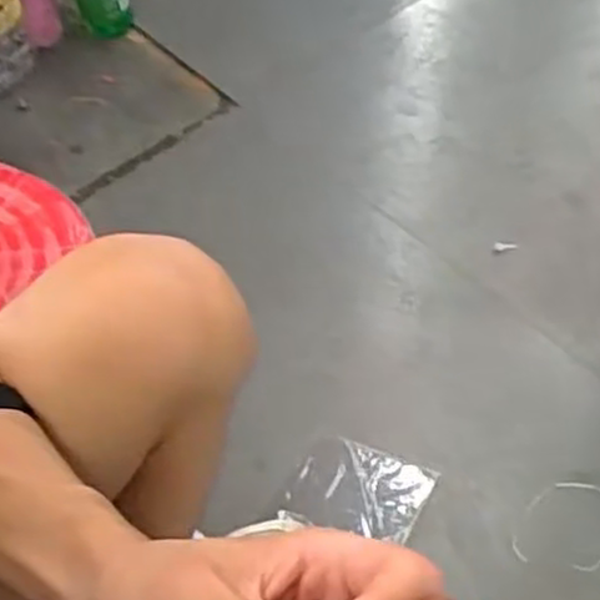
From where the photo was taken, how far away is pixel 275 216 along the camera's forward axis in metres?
1.205

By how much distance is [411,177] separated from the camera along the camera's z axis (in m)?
1.219

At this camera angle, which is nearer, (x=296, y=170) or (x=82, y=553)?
(x=82, y=553)

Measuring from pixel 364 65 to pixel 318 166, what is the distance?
21.1 cm

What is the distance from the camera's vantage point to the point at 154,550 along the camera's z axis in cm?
32.7

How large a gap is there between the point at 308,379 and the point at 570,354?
0.300 m

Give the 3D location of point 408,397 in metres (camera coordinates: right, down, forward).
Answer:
(0.121, 0.109, 1.026)

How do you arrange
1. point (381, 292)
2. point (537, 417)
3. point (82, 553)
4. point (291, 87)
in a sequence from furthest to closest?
point (291, 87) → point (381, 292) → point (537, 417) → point (82, 553)

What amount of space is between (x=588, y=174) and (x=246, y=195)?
0.444m

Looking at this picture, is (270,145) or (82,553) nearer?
(82,553)

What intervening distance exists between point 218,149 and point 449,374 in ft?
1.532

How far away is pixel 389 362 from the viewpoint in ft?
3.467

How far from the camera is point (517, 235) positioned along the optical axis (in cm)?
114.9

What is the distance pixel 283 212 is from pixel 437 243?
0.668 ft

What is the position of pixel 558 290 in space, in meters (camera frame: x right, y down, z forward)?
(0.307, -0.012, 1.087)

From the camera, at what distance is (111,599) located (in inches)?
12.37

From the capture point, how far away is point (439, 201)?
119.7cm

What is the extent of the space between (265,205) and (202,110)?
7.84 inches

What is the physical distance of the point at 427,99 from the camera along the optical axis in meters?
1.311

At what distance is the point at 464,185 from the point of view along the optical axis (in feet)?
3.963

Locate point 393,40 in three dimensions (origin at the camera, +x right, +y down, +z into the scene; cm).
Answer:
(13.9, -38.2, 138.2)

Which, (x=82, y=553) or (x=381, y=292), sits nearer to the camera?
(x=82, y=553)

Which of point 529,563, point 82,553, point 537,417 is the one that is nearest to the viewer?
point 82,553
